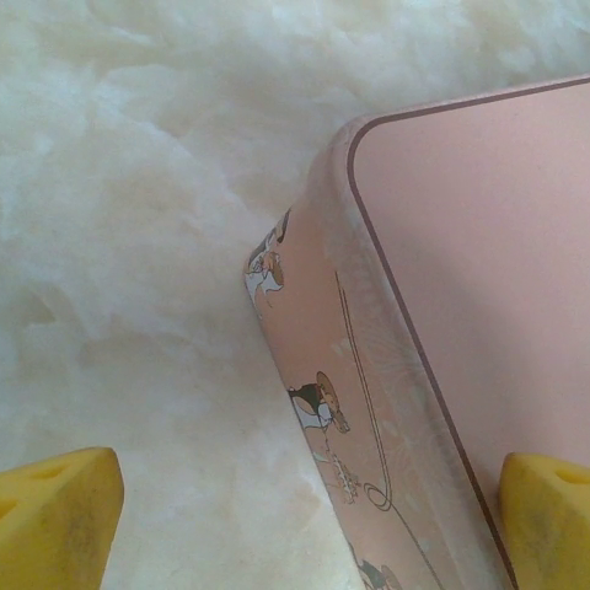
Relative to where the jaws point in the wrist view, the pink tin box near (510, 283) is 2.8 centimeters up.
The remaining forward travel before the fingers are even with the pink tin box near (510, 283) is 3.0 centimeters.
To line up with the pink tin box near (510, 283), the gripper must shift right.
